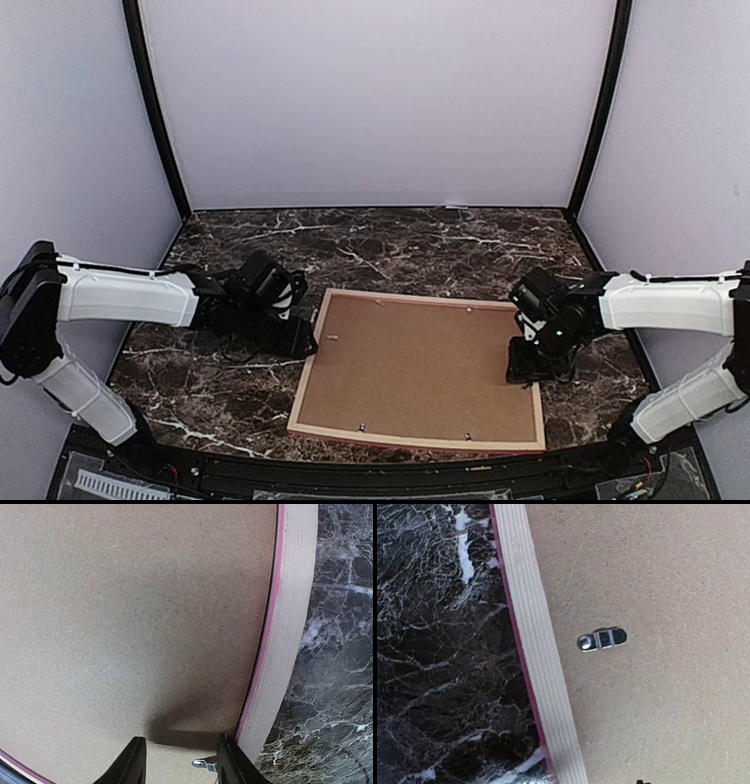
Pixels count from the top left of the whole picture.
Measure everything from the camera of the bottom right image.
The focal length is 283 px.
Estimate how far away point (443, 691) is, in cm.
12.3
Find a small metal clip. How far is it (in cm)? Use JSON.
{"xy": [602, 639], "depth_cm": 13.6}
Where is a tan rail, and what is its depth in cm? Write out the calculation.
Position in the image: (534, 640)
Endpoints: (524, 652), (556, 645)
Size in pixels = √((556 - 524)² + (652 - 645)²) = 33 px
True size ≈ 1.6 cm
Distance = focal length · true size / size in pixels = 283 · 1.6 / 33 = 13.7 cm
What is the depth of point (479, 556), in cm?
12.9
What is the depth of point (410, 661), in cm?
11.9
